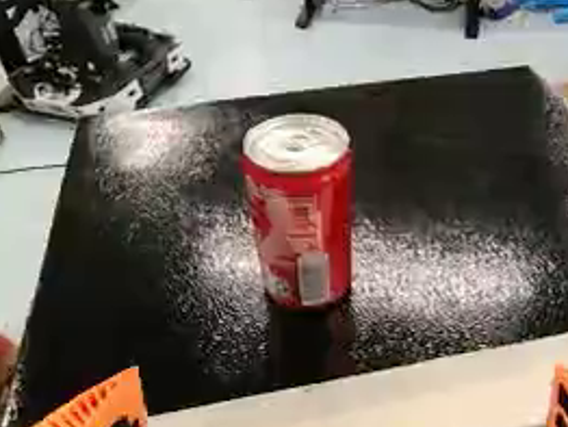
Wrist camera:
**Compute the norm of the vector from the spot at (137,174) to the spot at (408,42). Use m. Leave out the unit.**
2.446

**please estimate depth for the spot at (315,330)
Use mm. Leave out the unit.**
303

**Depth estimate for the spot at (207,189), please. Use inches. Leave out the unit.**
16.6

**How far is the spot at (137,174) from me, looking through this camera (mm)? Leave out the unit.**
446

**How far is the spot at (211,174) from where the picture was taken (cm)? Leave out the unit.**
43.8

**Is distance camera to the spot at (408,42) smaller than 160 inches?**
Yes

